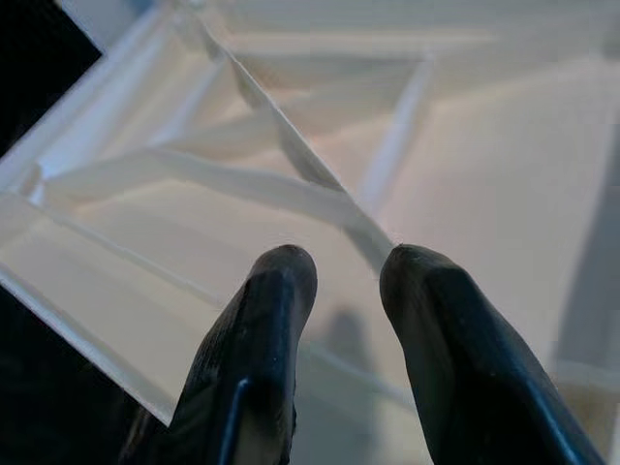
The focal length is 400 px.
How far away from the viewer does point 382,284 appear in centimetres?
10.4

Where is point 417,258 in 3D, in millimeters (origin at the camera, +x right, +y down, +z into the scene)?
(22, 6, 85)

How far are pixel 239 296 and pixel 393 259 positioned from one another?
0.039 meters

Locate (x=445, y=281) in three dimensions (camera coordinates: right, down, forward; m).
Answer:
(0.024, 0.009, 0.072)

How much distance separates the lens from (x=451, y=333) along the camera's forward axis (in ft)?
0.206

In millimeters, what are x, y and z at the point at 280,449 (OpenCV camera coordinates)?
(-6, 36, 64)

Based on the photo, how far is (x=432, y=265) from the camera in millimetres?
78

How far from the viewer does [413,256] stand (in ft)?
0.285

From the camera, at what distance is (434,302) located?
70 millimetres

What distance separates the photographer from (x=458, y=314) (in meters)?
0.065

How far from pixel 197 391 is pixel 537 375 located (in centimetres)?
5.1

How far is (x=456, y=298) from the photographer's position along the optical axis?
68 mm

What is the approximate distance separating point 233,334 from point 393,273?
43 millimetres

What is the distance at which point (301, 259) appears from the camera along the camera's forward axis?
0.089 meters

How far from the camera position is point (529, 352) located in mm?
61

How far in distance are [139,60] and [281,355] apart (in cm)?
30.5
